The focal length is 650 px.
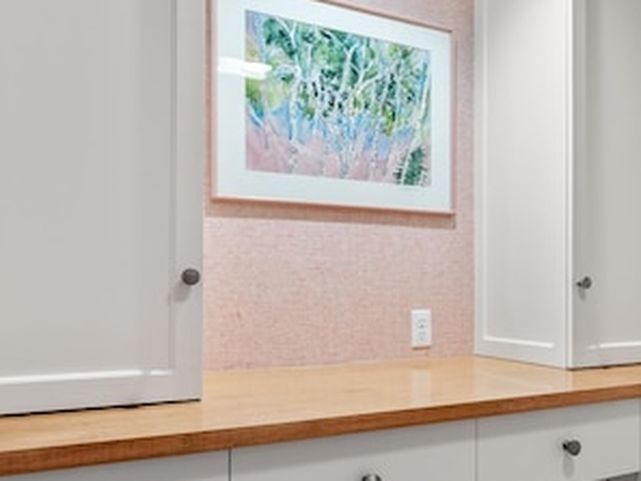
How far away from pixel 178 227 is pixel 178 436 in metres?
0.46

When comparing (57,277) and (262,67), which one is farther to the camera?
(262,67)

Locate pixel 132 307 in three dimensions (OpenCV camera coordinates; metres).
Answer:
(-0.34, 0.13, 1.27)

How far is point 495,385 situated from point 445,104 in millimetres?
973

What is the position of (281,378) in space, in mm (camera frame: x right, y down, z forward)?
(-88, 340, 1587)

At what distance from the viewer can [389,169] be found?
1933mm

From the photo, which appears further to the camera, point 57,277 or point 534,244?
point 534,244

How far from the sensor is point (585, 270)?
1670mm

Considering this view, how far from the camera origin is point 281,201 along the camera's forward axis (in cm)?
181

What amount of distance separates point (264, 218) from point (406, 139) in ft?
1.65

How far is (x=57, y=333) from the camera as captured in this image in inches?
48.0

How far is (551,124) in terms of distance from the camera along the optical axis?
1750mm

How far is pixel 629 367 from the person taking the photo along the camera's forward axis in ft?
5.40

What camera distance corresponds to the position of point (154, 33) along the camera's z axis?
1.34 meters

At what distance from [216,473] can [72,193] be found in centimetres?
57

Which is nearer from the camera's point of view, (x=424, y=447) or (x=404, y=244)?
(x=424, y=447)

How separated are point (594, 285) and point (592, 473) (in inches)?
22.7

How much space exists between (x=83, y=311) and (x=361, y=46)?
3.66 ft

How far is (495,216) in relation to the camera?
1.97 meters

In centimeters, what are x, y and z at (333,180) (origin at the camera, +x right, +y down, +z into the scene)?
(5, -16, 187)

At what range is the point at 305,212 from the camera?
1.84 metres
